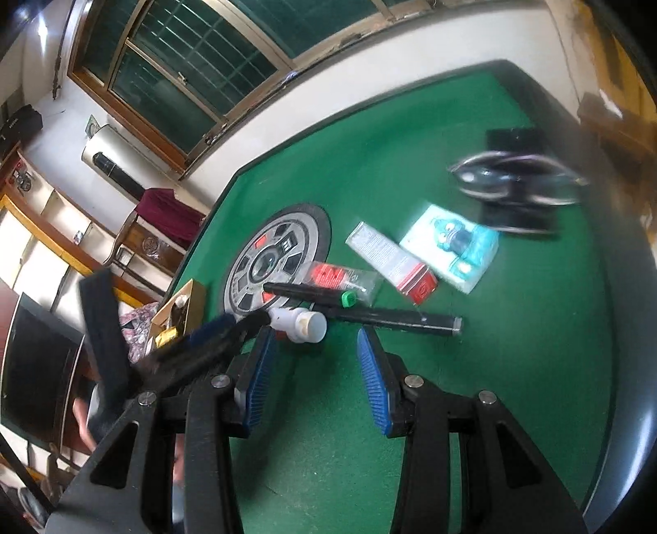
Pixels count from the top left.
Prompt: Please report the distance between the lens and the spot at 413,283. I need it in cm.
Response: Approximately 17.3 cm.

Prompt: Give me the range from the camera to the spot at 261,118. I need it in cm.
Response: Approximately 122.8 cm.

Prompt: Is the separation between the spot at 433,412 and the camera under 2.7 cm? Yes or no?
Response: No.

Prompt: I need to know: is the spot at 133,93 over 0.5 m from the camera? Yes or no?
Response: Yes.

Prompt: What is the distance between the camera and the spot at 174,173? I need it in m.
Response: Approximately 1.748 m.

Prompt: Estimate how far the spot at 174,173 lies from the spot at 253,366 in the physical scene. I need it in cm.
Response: Approximately 218.8 cm.

